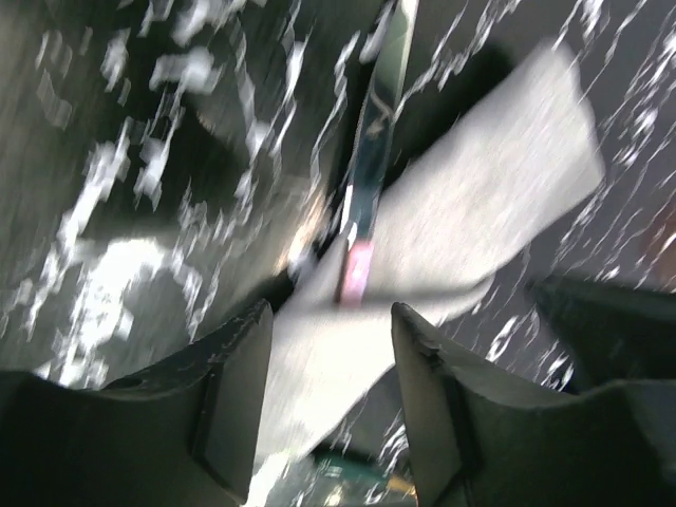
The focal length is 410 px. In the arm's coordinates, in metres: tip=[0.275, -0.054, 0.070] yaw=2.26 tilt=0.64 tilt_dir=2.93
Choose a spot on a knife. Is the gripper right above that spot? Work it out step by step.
Knife: pixel (367, 168)
Spot straight below the gripper: (269, 244)
Offset right in the image ~ 0.045 m
Offset up in the image ~ 0.034 m
Image right, in the arm's axes = (cos(yaw), sin(yaw)) = (cos(2.26), sin(2.26)) = (-0.636, 0.772)
Image up, in the arm's axes = (-sin(yaw), cos(yaw)) = (-0.772, -0.636)
Move = offset right * image right + offset up * image up = 0.045 * (-0.636, 0.772) + 0.034 * (-0.772, -0.636) = (-0.055, 0.013) m
Goal = tip + move = (0.275, -0.054) + (-0.055, 0.013) = (0.220, -0.041) m
Distance to move = sqrt((-0.055)**2 + 0.013**2) = 0.057 m
Lined up (within 0.02 m)? 0.057 >= 0.02, so no
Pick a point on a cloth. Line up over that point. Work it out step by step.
Cloth: pixel (520, 161)
Spot straight below the gripper: (269, 244)
Offset right in the image ~ 0.129 m
Offset up in the image ~ 0.032 m
Image right, in the arm's axes = (cos(yaw), sin(yaw)) = (cos(2.26), sin(2.26)) = (-0.636, 0.772)
Image up, in the arm's axes = (-sin(yaw), cos(yaw)) = (-0.772, -0.636)
Move = offset right * image right + offset up * image up = 0.129 * (-0.636, 0.772) + 0.032 * (-0.772, -0.636) = (-0.107, 0.079) m
Goal = tip + move = (0.275, -0.054) + (-0.107, 0.079) = (0.168, 0.025) m
Distance to move = sqrt((-0.107)**2 + 0.079**2) = 0.133 m
Already lined up (within 0.02 m)? 0.133 >= 0.02, so no
